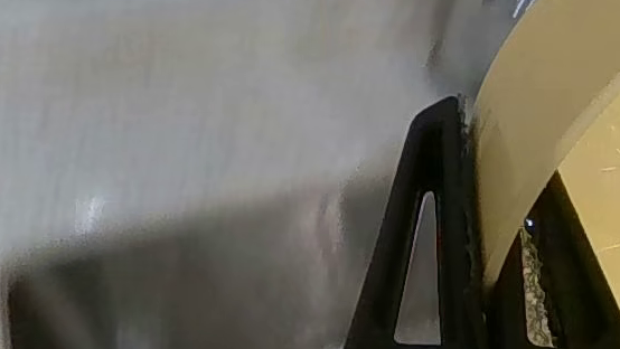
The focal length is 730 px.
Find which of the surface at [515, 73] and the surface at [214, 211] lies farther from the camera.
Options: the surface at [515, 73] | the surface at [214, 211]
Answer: the surface at [214, 211]
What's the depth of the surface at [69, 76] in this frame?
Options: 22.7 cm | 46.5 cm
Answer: 46.5 cm
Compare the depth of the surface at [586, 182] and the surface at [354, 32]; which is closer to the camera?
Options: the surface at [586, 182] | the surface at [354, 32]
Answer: the surface at [586, 182]
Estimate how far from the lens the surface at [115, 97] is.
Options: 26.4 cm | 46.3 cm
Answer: 46.3 cm
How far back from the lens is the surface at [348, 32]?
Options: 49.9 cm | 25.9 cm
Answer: 49.9 cm
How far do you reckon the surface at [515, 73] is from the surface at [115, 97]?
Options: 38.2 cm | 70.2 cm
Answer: 38.2 cm
